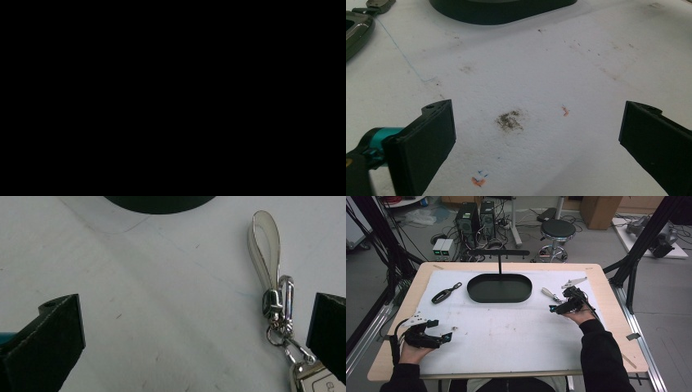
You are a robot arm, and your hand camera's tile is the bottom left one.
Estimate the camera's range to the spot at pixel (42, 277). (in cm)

~19.0 cm.

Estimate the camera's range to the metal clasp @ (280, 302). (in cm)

~17.2 cm.

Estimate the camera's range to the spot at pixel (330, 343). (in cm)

~8.5 cm.

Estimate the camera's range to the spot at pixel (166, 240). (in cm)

~20.7 cm.

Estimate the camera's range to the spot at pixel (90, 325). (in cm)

~17.4 cm.

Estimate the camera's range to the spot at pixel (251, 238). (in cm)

~20.8 cm.

